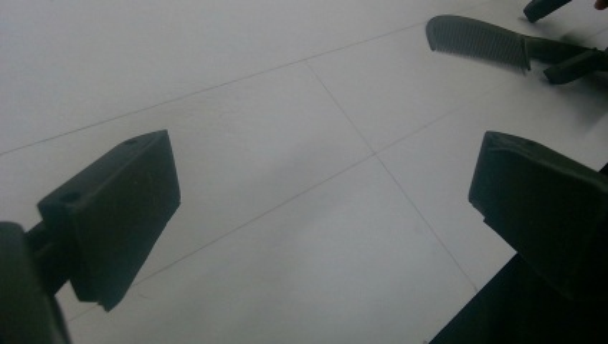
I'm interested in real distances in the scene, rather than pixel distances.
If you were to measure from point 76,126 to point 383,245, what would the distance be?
0.19 meters

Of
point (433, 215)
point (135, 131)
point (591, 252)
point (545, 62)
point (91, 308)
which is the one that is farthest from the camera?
point (545, 62)

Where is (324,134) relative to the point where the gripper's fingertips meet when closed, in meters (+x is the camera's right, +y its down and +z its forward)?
(0.010, -0.022, 0.107)

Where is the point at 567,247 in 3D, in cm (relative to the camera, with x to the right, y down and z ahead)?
(5.6, 1.6, 6.6)

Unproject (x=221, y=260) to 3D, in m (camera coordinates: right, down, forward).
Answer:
(-0.043, 0.046, 0.162)

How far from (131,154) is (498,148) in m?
0.09

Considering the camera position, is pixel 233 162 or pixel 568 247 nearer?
pixel 568 247

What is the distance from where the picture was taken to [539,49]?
33.0cm

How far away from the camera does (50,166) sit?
16.0 cm

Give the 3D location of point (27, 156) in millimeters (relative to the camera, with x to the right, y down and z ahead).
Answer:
(-143, -8, 160)

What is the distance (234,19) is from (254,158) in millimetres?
123

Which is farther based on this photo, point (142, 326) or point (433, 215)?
point (433, 215)

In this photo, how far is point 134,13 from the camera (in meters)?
0.22

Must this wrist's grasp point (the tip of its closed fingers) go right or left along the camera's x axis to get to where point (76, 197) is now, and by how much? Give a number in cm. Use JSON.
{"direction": "left", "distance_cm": 4.8}

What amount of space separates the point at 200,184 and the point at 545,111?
12.36 inches

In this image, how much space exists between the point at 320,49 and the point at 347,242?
15.6cm

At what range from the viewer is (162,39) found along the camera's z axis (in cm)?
21.5

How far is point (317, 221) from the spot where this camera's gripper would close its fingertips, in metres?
0.09

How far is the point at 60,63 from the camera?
18.8 cm

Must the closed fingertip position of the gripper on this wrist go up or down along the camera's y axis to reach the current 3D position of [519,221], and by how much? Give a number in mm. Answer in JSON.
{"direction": "down", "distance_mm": 17}

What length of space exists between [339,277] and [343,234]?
25mm

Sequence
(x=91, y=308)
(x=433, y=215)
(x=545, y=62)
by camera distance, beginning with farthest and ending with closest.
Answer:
1. (x=545, y=62)
2. (x=433, y=215)
3. (x=91, y=308)

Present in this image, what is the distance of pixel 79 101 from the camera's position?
0.18 metres

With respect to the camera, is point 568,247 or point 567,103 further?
point 567,103

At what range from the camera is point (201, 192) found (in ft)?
0.57

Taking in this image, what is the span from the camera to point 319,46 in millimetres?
252

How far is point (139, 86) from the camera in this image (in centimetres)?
19.4
